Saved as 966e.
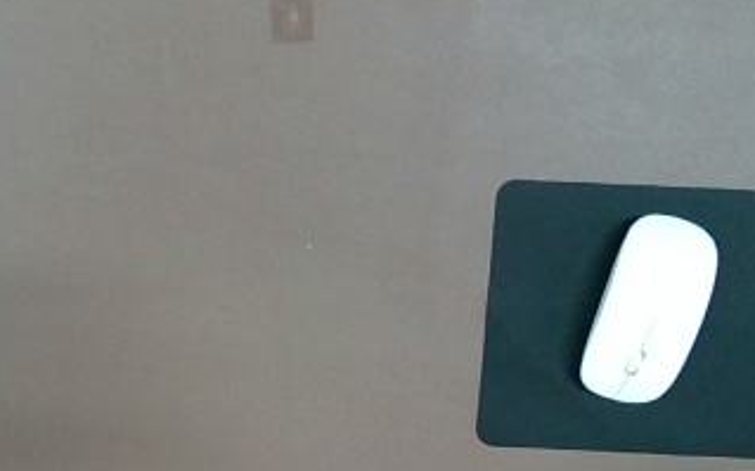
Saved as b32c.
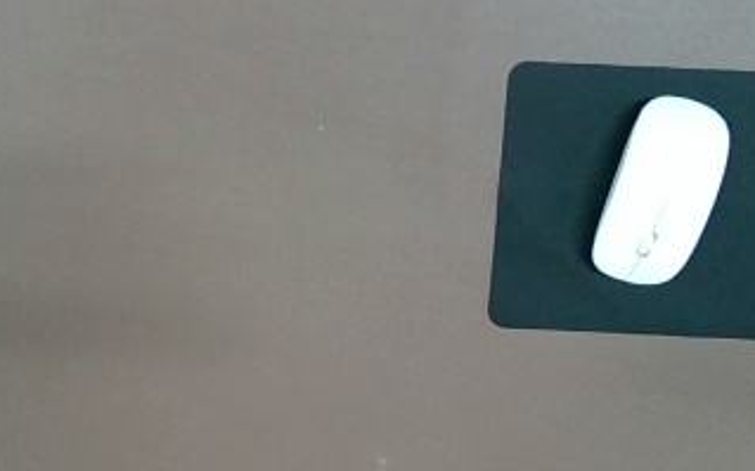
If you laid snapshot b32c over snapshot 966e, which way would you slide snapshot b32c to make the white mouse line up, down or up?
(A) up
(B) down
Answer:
B
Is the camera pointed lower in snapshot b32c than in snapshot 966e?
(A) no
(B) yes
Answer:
B
